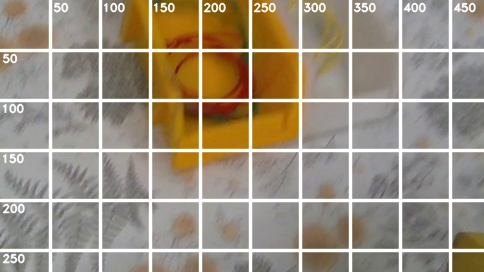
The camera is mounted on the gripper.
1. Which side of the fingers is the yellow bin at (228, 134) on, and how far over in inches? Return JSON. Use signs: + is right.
{"right_in": 0.5}
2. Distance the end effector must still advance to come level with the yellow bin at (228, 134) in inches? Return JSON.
{"estimate_in": 10.1}
